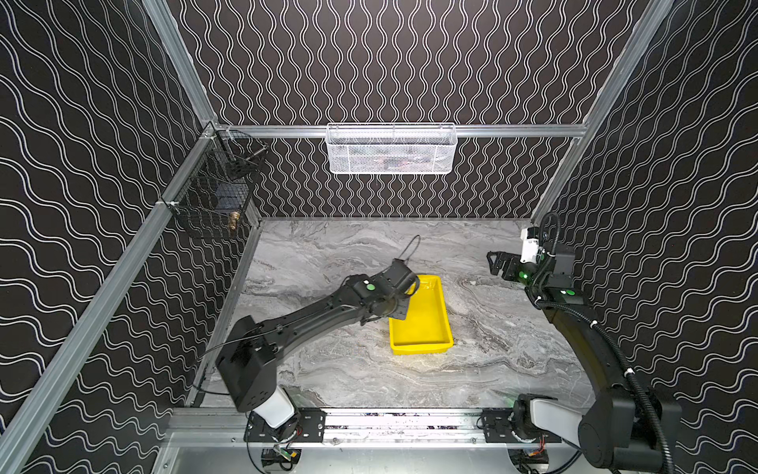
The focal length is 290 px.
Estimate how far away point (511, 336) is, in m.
0.919
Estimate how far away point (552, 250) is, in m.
0.625
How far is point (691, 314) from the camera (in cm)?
61.9
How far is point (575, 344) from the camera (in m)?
0.531
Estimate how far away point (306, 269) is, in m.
1.081
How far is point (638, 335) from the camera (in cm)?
75.6
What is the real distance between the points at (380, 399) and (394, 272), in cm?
40.4
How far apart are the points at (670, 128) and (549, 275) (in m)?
0.453
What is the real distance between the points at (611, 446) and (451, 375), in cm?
45.9
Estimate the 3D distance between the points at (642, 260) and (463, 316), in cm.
48.6
